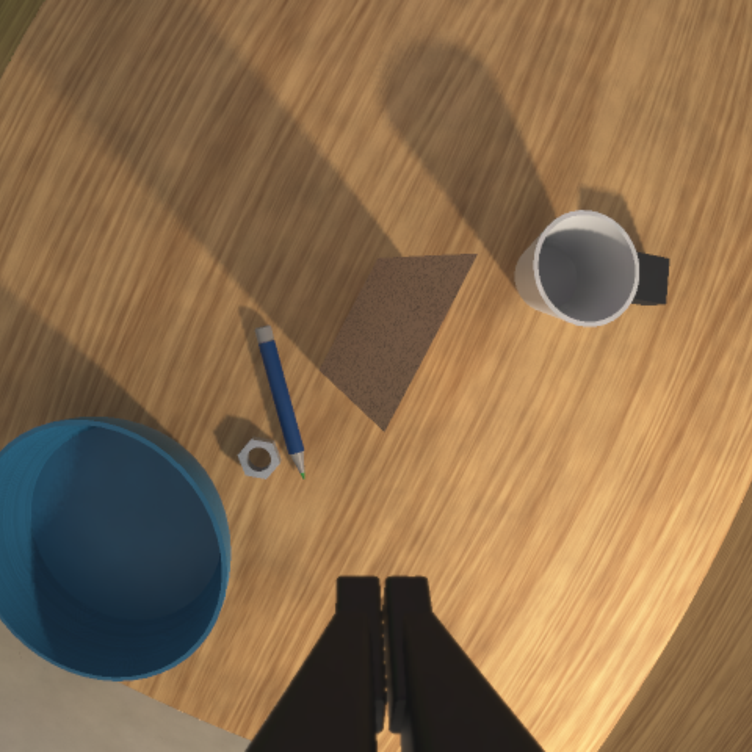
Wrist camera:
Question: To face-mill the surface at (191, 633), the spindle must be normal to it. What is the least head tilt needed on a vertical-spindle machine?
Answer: 84 degrees.

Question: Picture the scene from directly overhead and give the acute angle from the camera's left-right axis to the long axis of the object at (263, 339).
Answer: 75 degrees.

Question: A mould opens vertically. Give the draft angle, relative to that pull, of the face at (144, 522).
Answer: 90 degrees.

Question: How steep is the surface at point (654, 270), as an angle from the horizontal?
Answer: 0 degrees.

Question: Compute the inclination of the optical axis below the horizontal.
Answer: 84 degrees.

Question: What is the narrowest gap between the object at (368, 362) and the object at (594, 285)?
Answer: 0.06 meters.

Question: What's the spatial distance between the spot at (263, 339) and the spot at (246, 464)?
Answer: 0.09 meters.

